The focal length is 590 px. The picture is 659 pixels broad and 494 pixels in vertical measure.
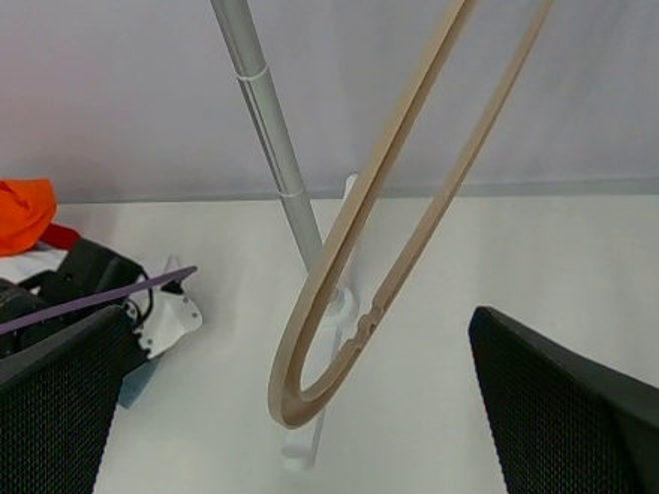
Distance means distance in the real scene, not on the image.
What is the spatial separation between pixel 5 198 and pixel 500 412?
0.732 m

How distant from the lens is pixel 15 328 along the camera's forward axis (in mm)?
443

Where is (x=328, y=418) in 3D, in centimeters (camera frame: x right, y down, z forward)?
(-0.1, 18.4, 63.0)

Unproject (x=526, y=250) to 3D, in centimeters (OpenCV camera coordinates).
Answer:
(22.6, 0.4, 68.1)

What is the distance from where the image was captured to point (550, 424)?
104mm

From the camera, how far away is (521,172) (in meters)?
0.722

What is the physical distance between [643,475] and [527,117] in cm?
61.6

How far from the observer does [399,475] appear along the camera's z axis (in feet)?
1.914

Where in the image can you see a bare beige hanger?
[420,135]

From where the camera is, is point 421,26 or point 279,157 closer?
point 279,157

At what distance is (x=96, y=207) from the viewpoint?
2.928ft

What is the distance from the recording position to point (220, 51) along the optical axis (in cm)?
61.5

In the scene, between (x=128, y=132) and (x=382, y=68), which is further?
(x=128, y=132)

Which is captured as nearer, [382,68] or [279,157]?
[279,157]

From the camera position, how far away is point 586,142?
665mm

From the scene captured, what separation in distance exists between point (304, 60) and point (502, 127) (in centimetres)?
23.3

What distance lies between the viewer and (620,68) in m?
0.573

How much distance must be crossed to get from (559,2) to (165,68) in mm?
406
